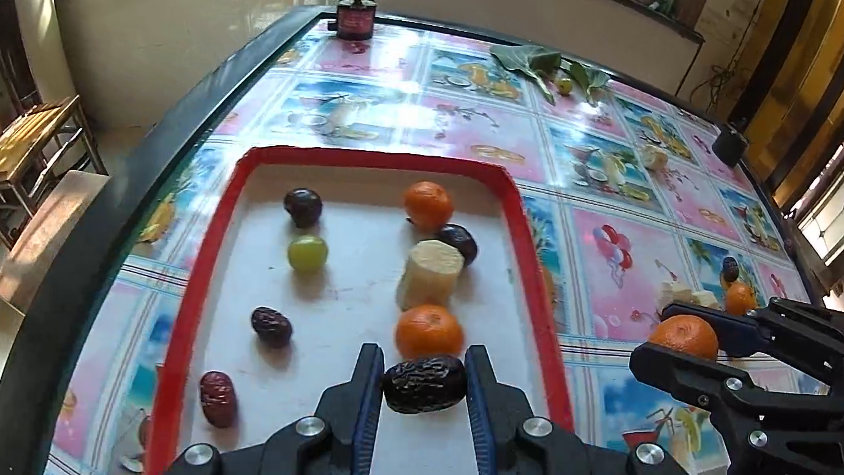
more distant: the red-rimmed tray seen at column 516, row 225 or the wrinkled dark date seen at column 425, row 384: red-rimmed tray
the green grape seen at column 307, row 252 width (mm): 24
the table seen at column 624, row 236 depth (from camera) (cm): 30
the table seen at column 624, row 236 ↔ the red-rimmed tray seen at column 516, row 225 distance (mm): 121
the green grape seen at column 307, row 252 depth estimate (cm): 21
